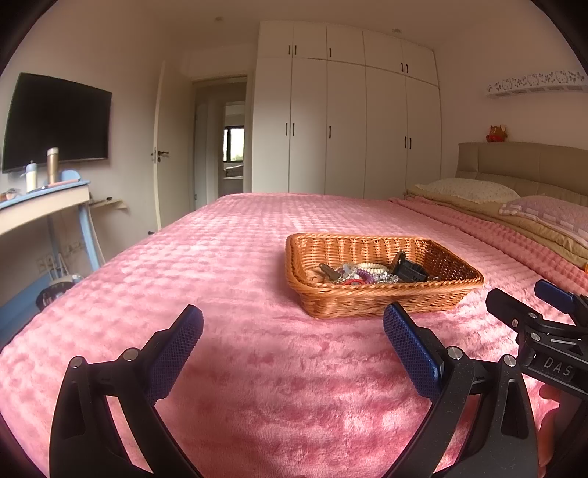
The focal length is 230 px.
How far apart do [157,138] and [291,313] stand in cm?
227.2

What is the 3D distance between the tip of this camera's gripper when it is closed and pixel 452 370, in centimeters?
9.5

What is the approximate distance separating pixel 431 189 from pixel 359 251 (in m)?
1.300

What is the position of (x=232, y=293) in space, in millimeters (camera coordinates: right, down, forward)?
(-88, 71, 311)

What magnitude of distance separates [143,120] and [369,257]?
224.3 centimetres

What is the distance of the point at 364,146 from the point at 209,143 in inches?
107.88

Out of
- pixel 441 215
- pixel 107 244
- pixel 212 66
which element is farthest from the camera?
pixel 212 66

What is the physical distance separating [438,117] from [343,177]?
1422 mm

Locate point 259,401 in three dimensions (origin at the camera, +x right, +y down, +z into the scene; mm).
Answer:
(-28, 128, 150)

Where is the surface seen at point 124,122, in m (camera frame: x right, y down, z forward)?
(-1.427, -1.013, 1.299)

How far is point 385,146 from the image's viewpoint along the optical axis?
201.7 centimetres

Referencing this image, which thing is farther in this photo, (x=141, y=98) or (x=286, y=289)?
(x=141, y=98)

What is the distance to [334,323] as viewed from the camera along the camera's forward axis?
26.0cm

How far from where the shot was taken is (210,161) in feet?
11.851

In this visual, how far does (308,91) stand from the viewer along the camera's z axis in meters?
1.829

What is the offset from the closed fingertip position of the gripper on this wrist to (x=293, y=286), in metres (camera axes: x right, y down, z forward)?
(-0.001, 0.010, 0.101)

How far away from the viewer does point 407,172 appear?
210.6 centimetres

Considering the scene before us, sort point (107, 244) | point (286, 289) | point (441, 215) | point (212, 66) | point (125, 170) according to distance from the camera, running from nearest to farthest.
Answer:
point (286, 289) < point (441, 215) < point (107, 244) < point (125, 170) < point (212, 66)

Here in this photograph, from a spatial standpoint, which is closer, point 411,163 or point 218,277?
point 218,277

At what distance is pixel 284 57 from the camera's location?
1.694 meters

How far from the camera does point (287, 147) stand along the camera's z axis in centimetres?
201.6

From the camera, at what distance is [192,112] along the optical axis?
2442 millimetres

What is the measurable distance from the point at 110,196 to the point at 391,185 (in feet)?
8.606

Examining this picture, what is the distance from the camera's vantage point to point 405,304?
25.3 centimetres

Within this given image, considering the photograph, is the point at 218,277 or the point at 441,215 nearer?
the point at 218,277

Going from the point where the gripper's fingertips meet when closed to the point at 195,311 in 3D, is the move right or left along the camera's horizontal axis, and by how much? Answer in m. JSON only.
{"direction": "left", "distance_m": 0.047}

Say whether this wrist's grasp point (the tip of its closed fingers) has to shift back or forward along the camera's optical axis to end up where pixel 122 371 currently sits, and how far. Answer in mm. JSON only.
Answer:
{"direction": "back", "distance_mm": 82}
